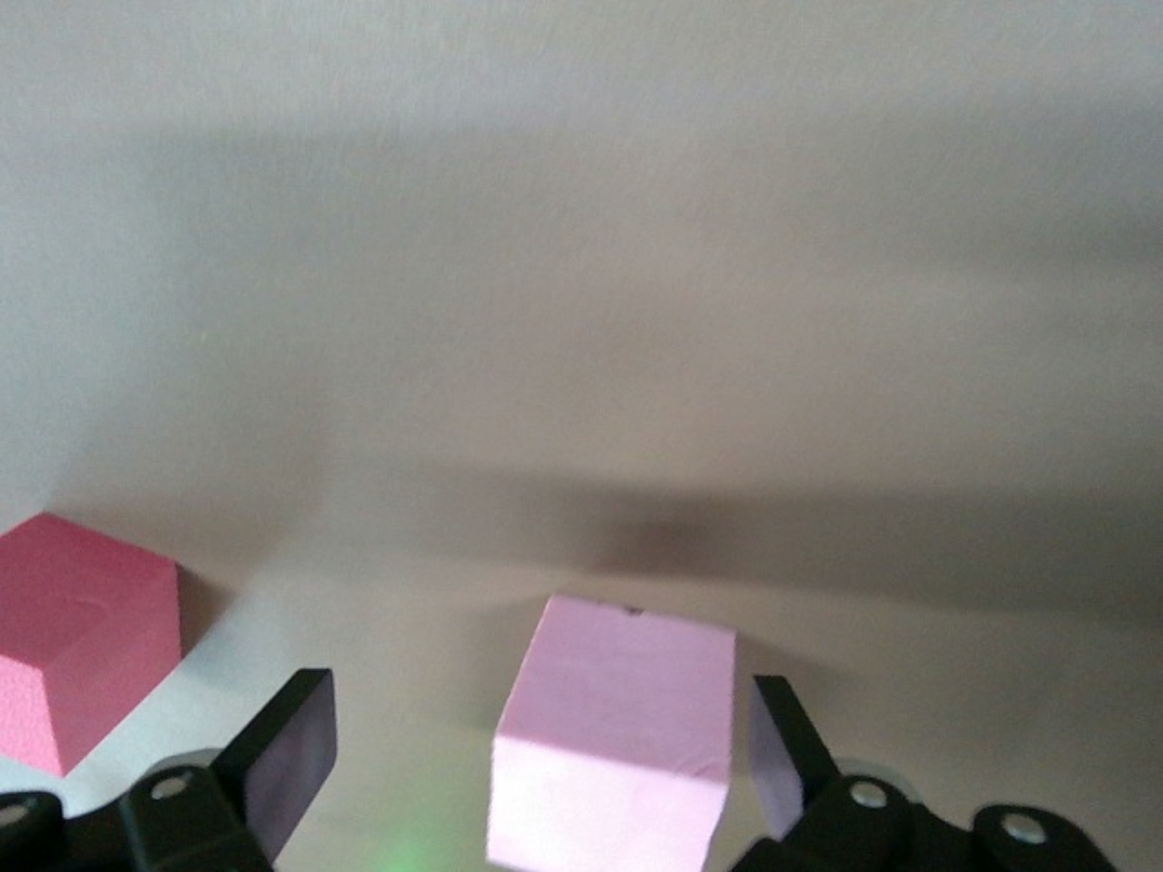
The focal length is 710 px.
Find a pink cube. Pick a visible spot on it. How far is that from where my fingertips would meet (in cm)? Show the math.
Where the fingertips would meet: at (542, 710), depth ≈ 16.4 cm
Pink cube: at (618, 745), depth ≈ 18.2 cm
Ahead = object depth - fingertip depth = 18.2 - 16.4 = 1.8 cm
Right of the fingertips ≈ 1.9 cm
Down from the fingertips ≈ 1.6 cm
Distance = sqrt(ahead^2 + right^2 + down^2) = sqrt(1.8^2 + 1.9^2 + 1.6^2) = 3.1 cm
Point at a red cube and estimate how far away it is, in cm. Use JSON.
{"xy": [80, 625], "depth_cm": 23.5}
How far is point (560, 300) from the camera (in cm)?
18.6
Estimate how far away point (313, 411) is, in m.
0.22
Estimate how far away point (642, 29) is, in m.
0.15
